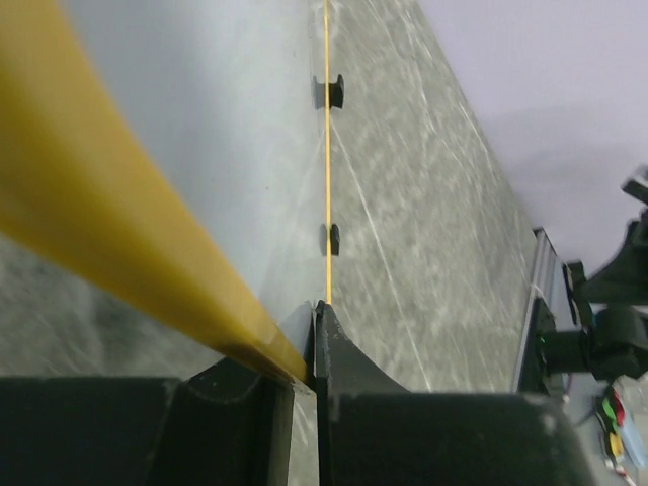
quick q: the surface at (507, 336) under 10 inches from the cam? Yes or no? no
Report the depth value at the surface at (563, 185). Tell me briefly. Depth: 28.8 inches.
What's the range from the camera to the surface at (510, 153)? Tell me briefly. Approximately 29.2 inches.
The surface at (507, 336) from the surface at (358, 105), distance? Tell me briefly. Roughly 14.7 inches.
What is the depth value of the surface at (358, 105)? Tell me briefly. Depth: 16.3 inches.
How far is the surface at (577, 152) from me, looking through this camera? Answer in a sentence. It's about 27.1 inches away.
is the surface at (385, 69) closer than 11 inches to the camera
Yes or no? no
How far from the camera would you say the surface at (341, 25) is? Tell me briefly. Around 16.7 inches.
